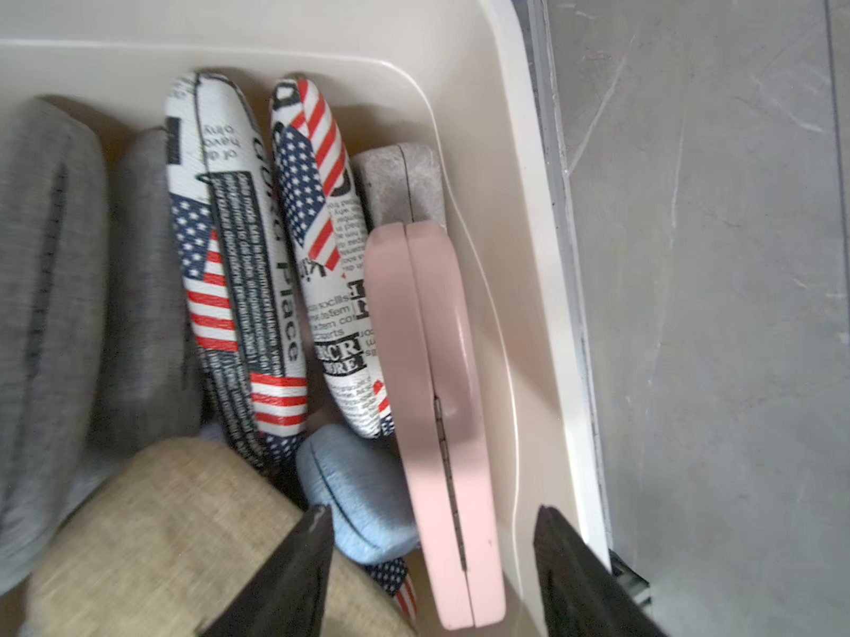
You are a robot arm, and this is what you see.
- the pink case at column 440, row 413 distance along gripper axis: 3.1 centimeters.
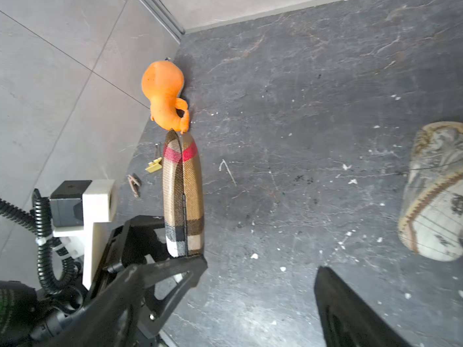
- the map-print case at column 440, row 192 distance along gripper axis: 14.8 centimeters.
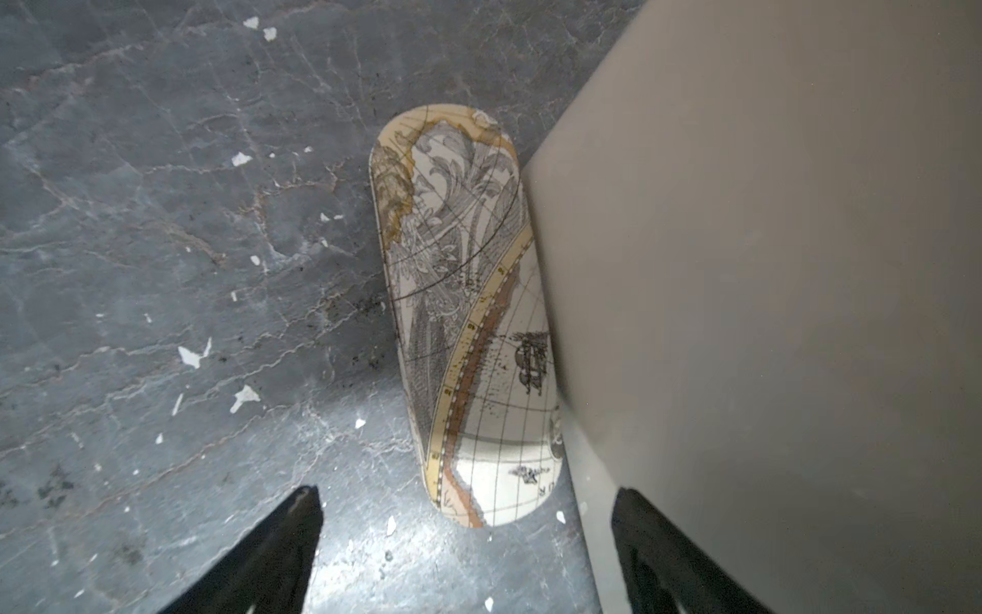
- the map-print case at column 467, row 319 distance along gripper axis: 5.1 centimeters.
